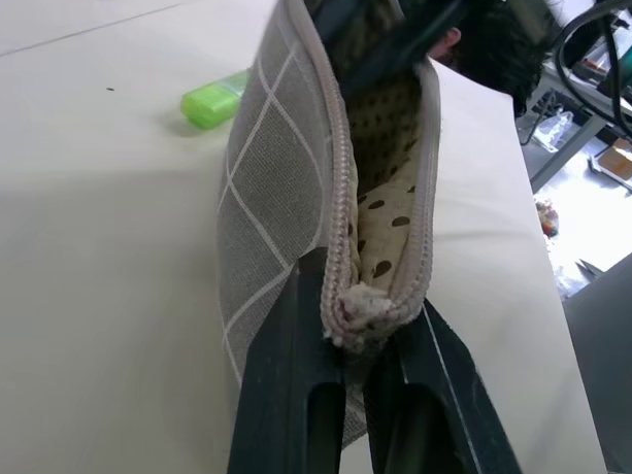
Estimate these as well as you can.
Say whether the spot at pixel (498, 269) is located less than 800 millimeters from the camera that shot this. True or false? True.
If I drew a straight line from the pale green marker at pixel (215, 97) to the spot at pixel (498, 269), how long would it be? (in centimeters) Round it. I'd say 25 centimeters.
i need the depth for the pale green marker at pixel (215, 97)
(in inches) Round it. Roughly 12 inches.
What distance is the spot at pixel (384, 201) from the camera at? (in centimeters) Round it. That's 10 centimeters.
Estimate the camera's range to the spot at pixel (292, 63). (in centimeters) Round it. Estimated at 12 centimeters.
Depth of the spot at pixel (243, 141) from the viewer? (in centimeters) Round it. 14 centimeters, roughly.
